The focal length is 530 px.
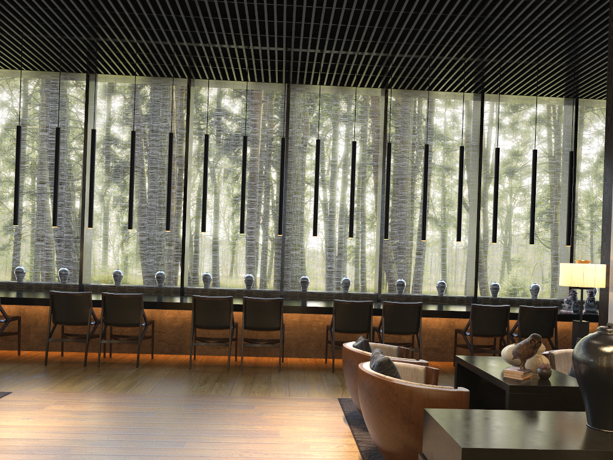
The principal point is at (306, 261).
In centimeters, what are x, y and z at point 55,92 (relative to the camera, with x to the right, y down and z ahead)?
(-376, -253, 794)

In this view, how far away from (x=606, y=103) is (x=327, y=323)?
391 centimetres

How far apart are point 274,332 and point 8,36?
504cm

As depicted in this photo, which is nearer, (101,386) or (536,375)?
(536,375)

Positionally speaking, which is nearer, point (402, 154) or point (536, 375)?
point (536, 375)

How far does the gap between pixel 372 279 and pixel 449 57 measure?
580 inches

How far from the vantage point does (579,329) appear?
4805mm

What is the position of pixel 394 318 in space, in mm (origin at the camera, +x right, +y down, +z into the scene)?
(1018, 661, 6154)

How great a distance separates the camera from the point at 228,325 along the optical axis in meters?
6.09

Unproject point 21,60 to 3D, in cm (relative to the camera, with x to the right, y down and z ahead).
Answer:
(-362, -255, 672)

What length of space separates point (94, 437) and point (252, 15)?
4.78 m

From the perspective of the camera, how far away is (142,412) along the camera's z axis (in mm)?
4229

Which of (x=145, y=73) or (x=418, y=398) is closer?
(x=418, y=398)

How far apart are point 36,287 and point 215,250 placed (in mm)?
13008

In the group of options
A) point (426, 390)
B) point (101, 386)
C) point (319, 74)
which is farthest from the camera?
point (319, 74)

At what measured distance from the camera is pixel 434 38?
6.24m

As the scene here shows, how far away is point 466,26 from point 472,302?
4072mm

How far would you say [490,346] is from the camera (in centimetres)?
661

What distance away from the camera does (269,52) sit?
6843mm

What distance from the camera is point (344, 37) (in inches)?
248

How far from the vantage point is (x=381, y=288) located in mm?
8120

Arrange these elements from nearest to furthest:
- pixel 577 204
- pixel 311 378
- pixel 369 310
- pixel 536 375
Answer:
pixel 536 375 → pixel 311 378 → pixel 369 310 → pixel 577 204

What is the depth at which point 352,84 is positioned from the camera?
313 inches
